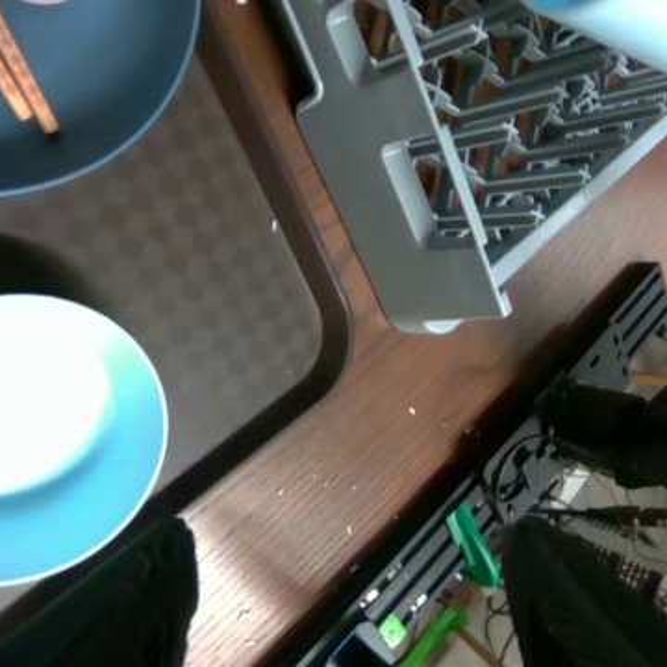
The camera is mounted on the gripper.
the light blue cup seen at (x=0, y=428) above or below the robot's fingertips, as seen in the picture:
Above
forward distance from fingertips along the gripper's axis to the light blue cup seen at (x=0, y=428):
6 inches
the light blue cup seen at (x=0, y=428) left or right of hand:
Left
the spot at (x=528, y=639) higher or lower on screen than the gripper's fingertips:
Lower
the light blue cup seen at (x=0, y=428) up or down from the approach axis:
Down
